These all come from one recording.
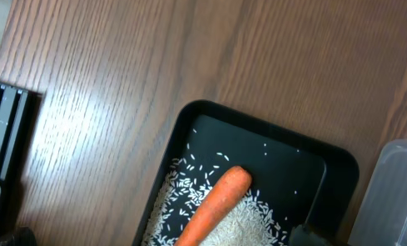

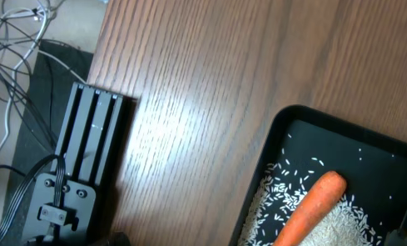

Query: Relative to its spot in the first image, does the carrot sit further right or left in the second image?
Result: right
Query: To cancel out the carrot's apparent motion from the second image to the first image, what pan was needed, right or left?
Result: left
